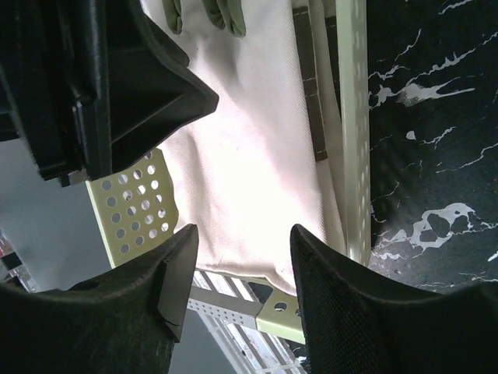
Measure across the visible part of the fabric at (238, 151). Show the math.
Actual size ~ 16.1 cm
Opposite edges: (218, 29), (259, 276)
Apparent size = sqrt((259 - 218)**2 + (276 - 29)**2) = 250 px
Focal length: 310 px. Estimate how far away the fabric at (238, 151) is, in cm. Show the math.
Distance from the camera = focal length * actual size / apparent size = 310 * 16.1 / 250 = 20.0 cm
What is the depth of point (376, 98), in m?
0.193
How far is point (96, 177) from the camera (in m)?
0.133
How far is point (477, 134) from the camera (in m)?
0.173
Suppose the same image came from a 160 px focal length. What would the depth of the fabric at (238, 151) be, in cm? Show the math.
Distance from the camera = focal length * actual size / apparent size = 160 * 16.1 / 250 = 10.3 cm
